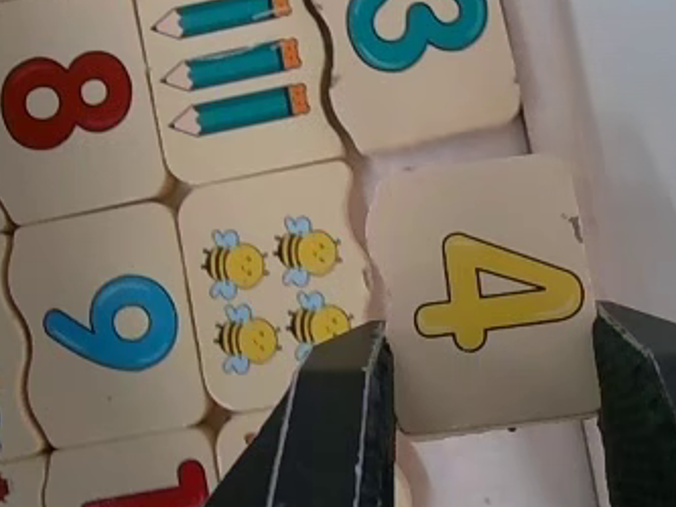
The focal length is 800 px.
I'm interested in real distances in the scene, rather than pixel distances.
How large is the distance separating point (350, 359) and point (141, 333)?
0.05 meters

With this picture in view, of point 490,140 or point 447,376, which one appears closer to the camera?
point 447,376

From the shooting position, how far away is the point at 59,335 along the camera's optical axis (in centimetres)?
12.9

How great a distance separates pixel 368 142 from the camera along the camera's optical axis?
0.12 m

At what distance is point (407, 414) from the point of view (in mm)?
95

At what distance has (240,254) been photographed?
12.5cm

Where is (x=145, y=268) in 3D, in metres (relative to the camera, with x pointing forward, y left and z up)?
(0.128, 0.030, -0.003)

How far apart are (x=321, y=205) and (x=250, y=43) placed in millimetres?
28

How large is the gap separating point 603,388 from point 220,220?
65mm

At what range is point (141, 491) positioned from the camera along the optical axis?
126 millimetres

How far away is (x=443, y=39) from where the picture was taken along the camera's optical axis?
0.400ft

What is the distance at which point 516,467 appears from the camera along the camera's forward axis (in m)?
0.12

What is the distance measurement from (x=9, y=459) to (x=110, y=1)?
75 millimetres

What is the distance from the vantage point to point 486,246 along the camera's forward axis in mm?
99

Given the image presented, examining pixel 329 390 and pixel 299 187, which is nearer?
pixel 329 390

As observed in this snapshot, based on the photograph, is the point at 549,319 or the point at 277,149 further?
the point at 277,149

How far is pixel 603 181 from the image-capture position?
0.12 m

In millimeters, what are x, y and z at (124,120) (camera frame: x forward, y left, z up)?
(129, 33, 21)

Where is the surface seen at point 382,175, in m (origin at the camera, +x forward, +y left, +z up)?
(0.123, -0.007, 0.012)
